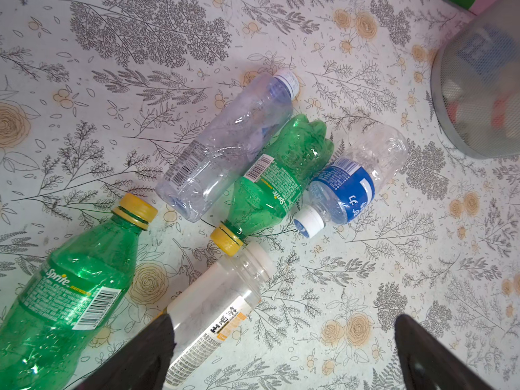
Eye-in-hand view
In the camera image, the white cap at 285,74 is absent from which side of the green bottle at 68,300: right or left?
left
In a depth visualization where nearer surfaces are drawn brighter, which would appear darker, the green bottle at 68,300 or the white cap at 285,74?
the white cap
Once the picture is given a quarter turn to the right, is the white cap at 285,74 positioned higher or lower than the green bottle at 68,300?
lower
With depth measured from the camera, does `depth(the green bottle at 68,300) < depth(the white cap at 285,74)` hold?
yes
